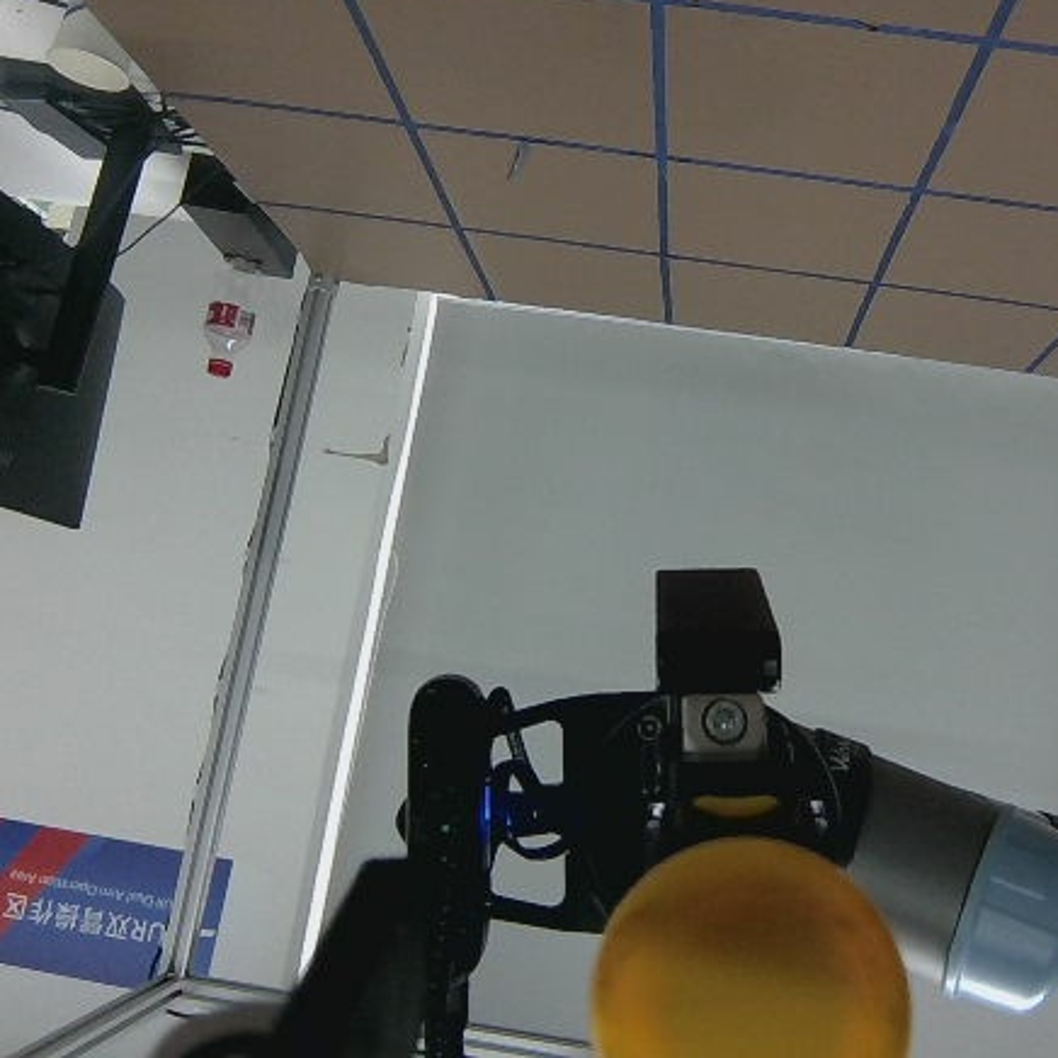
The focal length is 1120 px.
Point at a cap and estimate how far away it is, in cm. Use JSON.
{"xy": [751, 947], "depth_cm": 22.6}
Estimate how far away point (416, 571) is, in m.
2.234
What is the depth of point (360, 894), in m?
0.135
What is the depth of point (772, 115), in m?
0.935
